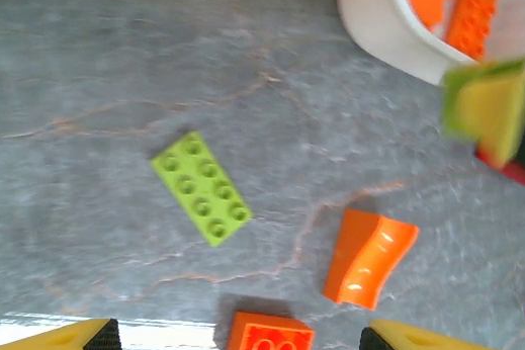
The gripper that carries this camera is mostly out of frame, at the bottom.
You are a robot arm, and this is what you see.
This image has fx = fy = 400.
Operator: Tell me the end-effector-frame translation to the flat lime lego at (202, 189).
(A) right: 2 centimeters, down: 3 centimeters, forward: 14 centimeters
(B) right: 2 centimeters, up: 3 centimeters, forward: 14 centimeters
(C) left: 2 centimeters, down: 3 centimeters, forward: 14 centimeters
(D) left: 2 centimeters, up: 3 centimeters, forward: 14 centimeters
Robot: (C) left: 2 centimeters, down: 3 centimeters, forward: 14 centimeters
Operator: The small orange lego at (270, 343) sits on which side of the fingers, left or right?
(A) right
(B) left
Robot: (A) right
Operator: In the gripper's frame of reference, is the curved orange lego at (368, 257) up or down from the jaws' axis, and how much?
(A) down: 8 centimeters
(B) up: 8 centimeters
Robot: (A) down: 8 centimeters
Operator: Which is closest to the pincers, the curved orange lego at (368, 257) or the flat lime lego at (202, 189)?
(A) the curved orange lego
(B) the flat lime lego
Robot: (B) the flat lime lego
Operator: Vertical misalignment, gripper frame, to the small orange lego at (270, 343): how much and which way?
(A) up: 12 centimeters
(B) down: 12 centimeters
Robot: (B) down: 12 centimeters
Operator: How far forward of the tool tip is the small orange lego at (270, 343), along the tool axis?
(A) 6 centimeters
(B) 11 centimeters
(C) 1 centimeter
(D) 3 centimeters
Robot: (B) 11 centimeters
